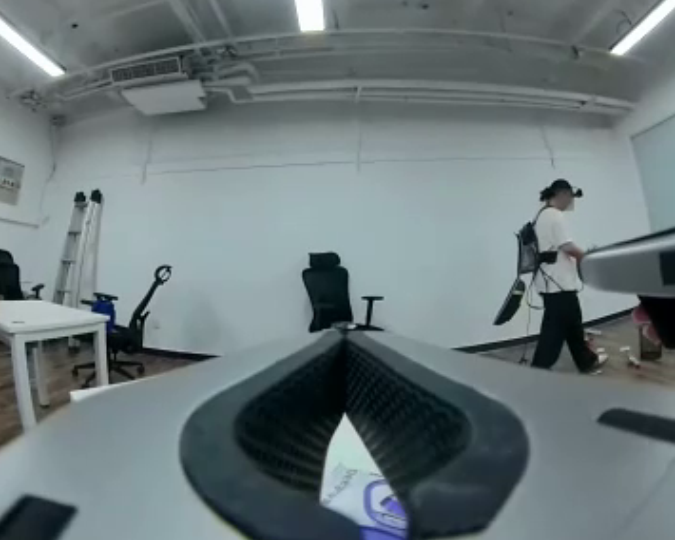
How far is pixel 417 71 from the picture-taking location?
2.793 m

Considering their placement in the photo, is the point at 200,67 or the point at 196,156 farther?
the point at 196,156

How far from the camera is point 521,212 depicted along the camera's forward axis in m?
2.936

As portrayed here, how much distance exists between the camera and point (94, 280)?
2.956 metres

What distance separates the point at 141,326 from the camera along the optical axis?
92.65 inches

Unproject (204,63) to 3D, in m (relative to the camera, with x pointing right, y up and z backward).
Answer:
(-1.426, 2.071, -2.307)

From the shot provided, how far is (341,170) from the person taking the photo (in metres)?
2.957

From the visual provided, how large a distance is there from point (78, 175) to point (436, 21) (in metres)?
4.971

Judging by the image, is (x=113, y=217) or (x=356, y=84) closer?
(x=356, y=84)

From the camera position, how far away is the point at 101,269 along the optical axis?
2.951m

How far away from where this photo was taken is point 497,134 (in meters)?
2.929

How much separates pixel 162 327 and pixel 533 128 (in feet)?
16.600

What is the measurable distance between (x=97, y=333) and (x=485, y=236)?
3.409 meters

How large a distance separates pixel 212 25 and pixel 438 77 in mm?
2678

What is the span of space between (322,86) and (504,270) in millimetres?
2759

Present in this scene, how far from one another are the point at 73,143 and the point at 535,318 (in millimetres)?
6337

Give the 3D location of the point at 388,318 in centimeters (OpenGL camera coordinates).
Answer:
(52.1, -50.6, -298.6)

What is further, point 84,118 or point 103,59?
point 84,118

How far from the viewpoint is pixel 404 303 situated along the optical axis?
2981 millimetres

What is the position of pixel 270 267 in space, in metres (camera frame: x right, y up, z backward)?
(-0.690, 0.018, -2.978)

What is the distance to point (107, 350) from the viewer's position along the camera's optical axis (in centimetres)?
221.0
